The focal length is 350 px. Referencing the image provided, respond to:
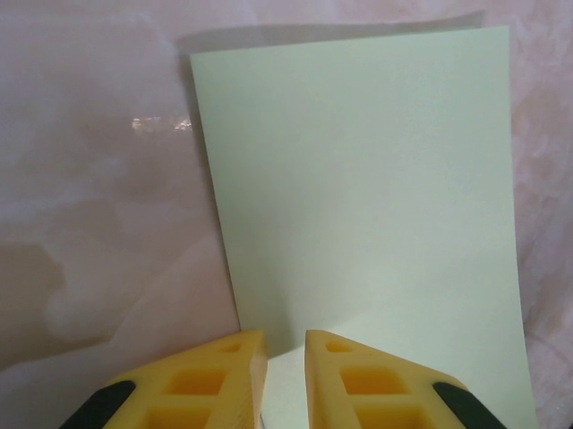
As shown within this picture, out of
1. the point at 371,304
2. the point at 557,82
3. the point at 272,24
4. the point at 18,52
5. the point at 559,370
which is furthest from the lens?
the point at 559,370

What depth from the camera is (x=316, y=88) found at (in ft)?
0.27

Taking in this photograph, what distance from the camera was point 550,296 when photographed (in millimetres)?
202

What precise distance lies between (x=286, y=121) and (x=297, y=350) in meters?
0.06

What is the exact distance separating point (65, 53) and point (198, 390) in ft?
0.22

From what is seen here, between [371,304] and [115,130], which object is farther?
[371,304]

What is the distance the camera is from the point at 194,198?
0.243ft

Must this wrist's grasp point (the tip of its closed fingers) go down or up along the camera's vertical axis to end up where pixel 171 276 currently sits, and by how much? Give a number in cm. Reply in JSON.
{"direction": "up", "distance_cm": 2.1}

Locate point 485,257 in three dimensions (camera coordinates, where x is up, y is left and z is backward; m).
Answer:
(-0.017, -0.085, -0.146)

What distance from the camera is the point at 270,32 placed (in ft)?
0.24

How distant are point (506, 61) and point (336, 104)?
3.04 inches

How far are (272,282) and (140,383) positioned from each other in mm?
38

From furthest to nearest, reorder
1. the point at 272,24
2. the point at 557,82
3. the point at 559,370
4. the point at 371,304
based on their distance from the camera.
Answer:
the point at 559,370 > the point at 557,82 > the point at 371,304 > the point at 272,24

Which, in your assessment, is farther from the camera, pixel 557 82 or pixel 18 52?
pixel 557 82

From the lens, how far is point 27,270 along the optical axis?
61 mm

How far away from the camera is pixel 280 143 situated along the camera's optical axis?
0.08 metres

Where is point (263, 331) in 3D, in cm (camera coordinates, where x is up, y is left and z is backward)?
(-2.9, 0.4, -9.1)

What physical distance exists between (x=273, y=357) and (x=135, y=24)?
83mm

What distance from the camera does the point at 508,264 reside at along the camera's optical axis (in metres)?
0.16

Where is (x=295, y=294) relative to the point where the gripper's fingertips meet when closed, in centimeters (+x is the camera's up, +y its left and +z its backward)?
(1.4, -0.3, -0.1)

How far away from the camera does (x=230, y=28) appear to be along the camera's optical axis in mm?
69

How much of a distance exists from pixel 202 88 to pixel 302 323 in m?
0.07

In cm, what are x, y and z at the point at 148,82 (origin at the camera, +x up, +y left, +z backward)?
(2.5, 2.4, -6.4)

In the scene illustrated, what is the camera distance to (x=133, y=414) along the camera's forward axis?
55mm

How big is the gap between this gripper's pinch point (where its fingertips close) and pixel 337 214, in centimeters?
3.8

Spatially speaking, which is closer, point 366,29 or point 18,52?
point 18,52

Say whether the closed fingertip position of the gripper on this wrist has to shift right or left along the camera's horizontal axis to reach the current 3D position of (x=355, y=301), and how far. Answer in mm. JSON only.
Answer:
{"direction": "right", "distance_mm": 22}
